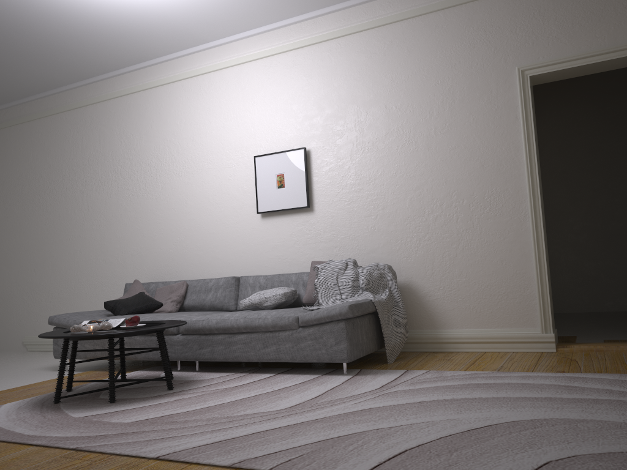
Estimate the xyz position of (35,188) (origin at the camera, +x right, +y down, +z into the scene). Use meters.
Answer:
(-3.79, -0.60, 6.85)

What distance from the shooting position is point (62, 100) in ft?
21.9

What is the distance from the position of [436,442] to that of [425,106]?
3.21m

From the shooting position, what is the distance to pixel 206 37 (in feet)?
18.2

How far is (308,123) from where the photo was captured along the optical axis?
204 inches

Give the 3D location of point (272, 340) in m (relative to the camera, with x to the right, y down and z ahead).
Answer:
(-0.46, 0.76, 3.93)

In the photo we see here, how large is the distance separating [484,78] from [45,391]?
4.14 meters

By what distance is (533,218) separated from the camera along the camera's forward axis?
4253mm

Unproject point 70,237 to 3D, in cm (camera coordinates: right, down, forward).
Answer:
(-320, 3, 655)

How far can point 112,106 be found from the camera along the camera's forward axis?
6.31 m

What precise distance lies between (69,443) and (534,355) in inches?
124

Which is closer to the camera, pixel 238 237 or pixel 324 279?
pixel 324 279

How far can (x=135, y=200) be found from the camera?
6.11 m

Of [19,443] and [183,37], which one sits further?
[183,37]

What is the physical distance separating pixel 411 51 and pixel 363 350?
2.64m

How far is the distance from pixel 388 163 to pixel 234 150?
1679 millimetres

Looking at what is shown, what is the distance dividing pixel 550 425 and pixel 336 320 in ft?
5.64

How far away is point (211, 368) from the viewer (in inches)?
174

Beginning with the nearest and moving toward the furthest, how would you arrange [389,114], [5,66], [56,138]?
[389,114] → [5,66] → [56,138]

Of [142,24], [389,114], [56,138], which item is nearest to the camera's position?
[389,114]

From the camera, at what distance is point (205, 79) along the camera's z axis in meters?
5.74

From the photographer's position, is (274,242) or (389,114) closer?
(389,114)

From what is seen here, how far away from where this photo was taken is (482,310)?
442 centimetres
